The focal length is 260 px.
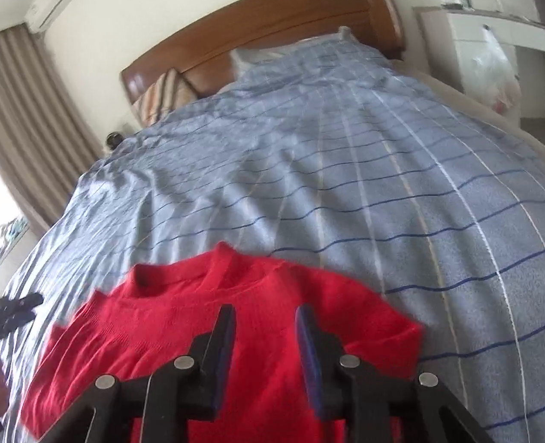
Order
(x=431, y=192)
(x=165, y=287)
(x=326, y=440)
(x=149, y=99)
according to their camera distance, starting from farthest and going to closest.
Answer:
1. (x=149, y=99)
2. (x=165, y=287)
3. (x=431, y=192)
4. (x=326, y=440)

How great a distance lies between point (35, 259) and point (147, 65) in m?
1.383

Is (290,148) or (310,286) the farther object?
(290,148)

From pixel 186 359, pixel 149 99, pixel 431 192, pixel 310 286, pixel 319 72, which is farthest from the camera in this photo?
pixel 149 99

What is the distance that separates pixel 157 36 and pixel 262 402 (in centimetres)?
190.1

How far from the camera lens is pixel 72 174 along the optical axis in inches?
65.96

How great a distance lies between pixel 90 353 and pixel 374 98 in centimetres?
64.7

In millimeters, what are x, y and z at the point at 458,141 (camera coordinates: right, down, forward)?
(220, -100, 247)

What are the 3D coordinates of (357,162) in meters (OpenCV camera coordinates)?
(0.104, -0.074, 0.308)

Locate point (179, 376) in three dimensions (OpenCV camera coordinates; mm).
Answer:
(-28, 46, 66)

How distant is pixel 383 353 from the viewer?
0.386 ft

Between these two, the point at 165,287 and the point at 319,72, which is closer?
the point at 165,287

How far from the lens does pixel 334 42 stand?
3.296ft

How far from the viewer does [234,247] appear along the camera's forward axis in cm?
25.7

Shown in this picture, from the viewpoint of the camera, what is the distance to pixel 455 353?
0.111 m

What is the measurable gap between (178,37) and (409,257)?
170.5 cm

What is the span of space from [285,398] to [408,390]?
8.3cm

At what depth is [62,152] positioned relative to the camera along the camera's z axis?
158.9cm

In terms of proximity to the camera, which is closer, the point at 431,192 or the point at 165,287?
the point at 431,192

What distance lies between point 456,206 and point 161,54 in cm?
175.7

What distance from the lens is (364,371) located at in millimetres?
70

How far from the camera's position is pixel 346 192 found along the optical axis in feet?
0.867

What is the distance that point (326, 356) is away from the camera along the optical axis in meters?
0.082
